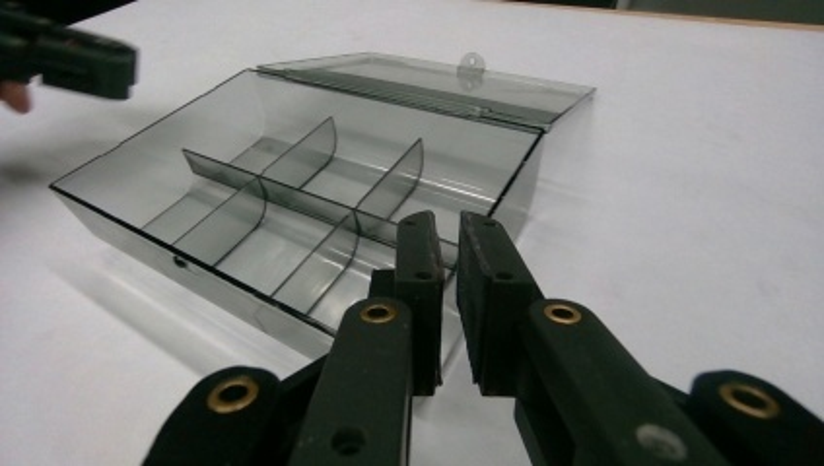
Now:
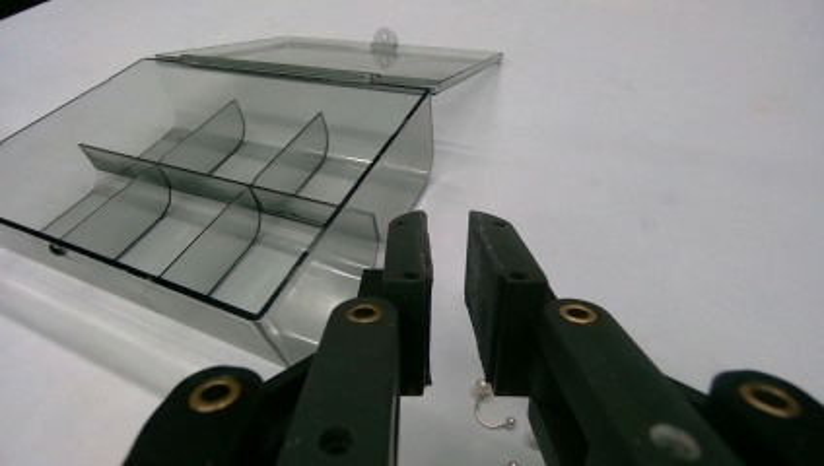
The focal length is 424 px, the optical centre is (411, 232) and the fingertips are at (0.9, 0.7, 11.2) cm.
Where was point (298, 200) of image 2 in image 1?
[390, 225]
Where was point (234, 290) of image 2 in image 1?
[329, 311]
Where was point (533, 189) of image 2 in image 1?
[636, 237]
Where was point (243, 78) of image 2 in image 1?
[345, 98]
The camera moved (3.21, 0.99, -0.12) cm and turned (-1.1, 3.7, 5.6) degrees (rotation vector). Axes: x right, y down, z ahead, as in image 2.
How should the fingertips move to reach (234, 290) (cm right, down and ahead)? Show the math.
Same point in image 1: (329, 311)
Lens distortion: small
With the camera's turn undone = (329, 311) rotated by (1.1, -3.7, -5.6) degrees = (308, 313)
Disparity in x = 308 − 234 = 74 px
Pixels from centre = 308 − 411 = -103 px
Depth = (focal length × move right − pixels from centre × move ahead) / disparity = (424 × 3.21 − (-103) × (-0.12)) / 74 = (1361.04 − 12.36) / 74 = 1348.68 / 74 = 18.2 cm
Right of the camera = (x − centre x) × depth / focal length = (234 − 411) × 18.2 / 424 = -7.6 cm
Down from the camera = (y − centre y) × depth / focal length = (290 − 232) × 18.2 / 424 = 2.5 cm
From the fingertips = (right, down, depth) − fingertips = (-7.6, 2.5, 18.2) − (0.9, 0.7, 11.2) = (-8.5, 1.8, 7.0) cm
Between the fingers? no
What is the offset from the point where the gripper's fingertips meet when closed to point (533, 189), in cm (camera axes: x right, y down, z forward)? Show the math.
Same point in image 1: (636, 237)
Lens distortion: small
With the camera's turn undone = (636, 237) rotated by (1.1, -3.7, -5.6) degrees = (601, 209)
Disparity in x = 601 − 533 = 68 px
Pixels from centre = 601 − 411 = 190 px
Depth = (focal length × move right − pixels from centre × move ahead) / disparity = (424 × 3.21 − 190 × (-0.12)) / 68 = (1361.04 − (-22.8)) / 68 = 1383.84 / 68 = 20.4 cm
Right of the camera = (x − centre x) × depth / focal length = (533 − 411) × 20.4 / 424 = 5.9 cm
Down from the camera = (y − centre y) × depth / focal length = (189 − 232) × 20.4 / 424 = -2.1 cm
From the fingertips = (right, down, depth) − fingertips = (5.9, -2.1, 20.4) − (0.9, 0.7, 11.2) = (5.0, -2.8, 9.2) cm
Between the fingers? no
